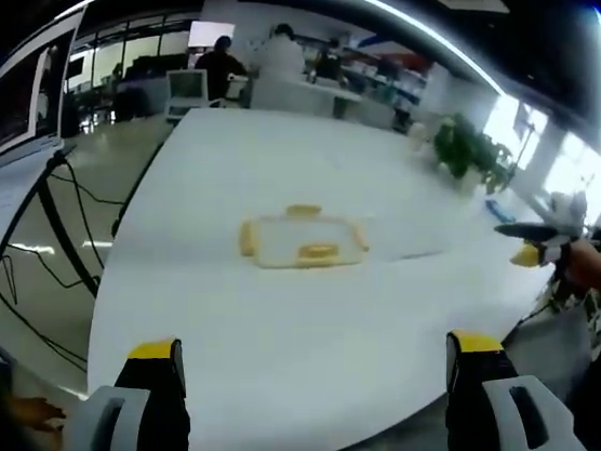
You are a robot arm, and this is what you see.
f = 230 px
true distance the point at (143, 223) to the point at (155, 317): 7.2 in.
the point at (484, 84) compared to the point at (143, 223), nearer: The point at (143, 223).
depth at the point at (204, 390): 6.8 in.
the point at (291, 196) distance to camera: 18.3 in.
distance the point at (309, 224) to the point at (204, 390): 12.1 in.
